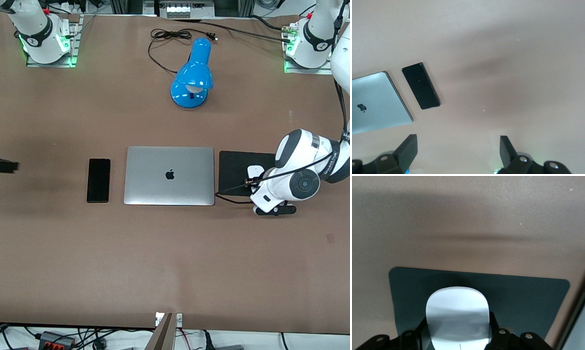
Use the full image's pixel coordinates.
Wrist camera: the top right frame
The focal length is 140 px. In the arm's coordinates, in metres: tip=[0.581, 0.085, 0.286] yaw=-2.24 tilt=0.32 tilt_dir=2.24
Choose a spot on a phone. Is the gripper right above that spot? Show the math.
Phone: at (420, 85)
Going straight down, the gripper lands at: (471, 67)
Gap right in the image: about -0.167 m
Gap up in the image: about -0.062 m
Image right, in the arm's axes = (cos(yaw), sin(yaw)) = (cos(-2.24), sin(-2.24)) = (-0.620, -0.784)
Image up, in the arm's axes = (-sin(yaw), cos(yaw)) = (0.784, -0.620)
Move = gap right * image right + gap up * image up = -0.167 * (-0.620, -0.784) + (-0.062) * (0.784, -0.620) = (0.055, 0.169) m
Goal = tip + move = (0.581, 0.085) + (0.055, 0.169) = (0.636, 0.254) m
Distance to move = sqrt(0.055^2 + 0.169^2) = 0.178 m
Lined up (within 0.02 m)? 0.178 >= 0.02, so no
